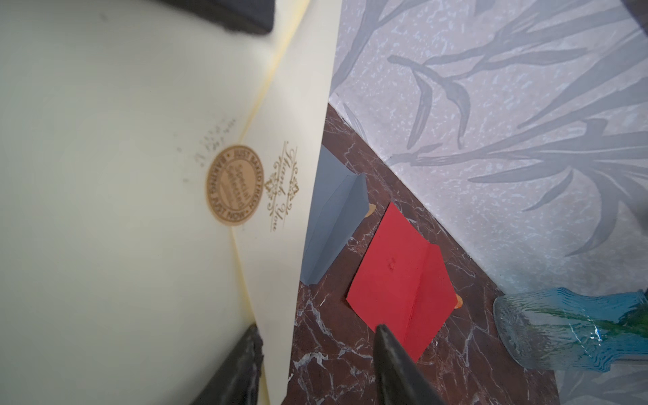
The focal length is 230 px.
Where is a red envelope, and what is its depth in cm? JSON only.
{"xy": [401, 293], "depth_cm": 36.3}
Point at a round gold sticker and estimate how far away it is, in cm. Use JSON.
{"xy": [233, 163], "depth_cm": 6.9}
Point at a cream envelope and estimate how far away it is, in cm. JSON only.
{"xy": [133, 89], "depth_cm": 5.0}
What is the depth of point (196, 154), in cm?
6.0
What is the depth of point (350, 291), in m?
0.309
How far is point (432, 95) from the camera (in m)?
0.429
